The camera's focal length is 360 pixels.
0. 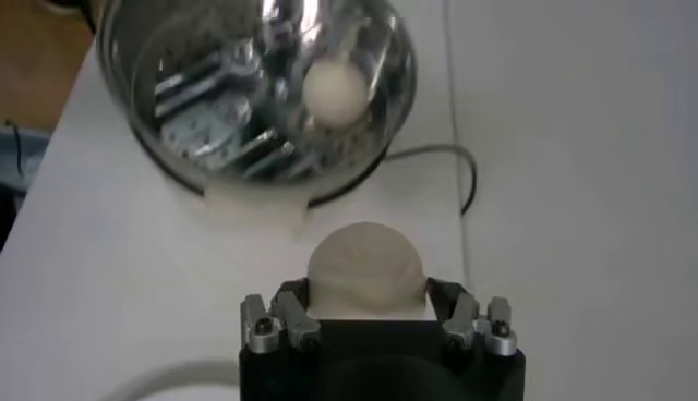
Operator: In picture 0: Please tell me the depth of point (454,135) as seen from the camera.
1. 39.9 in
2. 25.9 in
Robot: 2. 25.9 in
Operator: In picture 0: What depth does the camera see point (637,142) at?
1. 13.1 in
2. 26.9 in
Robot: 2. 26.9 in
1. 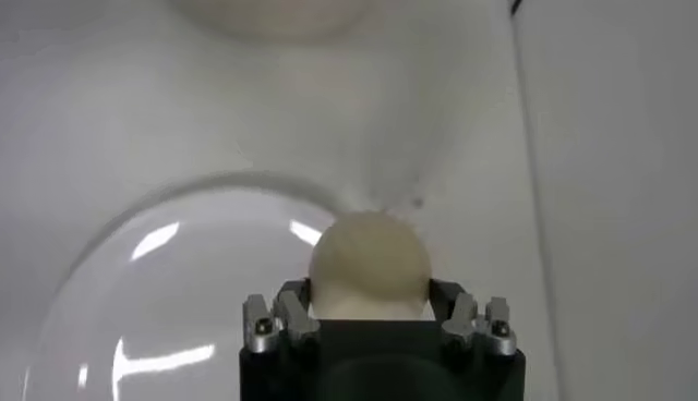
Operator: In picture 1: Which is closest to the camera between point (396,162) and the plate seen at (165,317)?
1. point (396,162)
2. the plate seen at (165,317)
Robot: 2. the plate seen at (165,317)
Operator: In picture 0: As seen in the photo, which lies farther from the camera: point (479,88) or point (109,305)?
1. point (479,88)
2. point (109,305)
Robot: 1. point (479,88)
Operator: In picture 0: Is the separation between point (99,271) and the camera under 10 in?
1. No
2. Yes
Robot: 1. No
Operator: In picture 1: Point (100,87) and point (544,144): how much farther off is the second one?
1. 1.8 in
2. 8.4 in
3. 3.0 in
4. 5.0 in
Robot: 3. 3.0 in
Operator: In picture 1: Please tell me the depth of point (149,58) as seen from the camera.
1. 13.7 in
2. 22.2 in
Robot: 1. 13.7 in
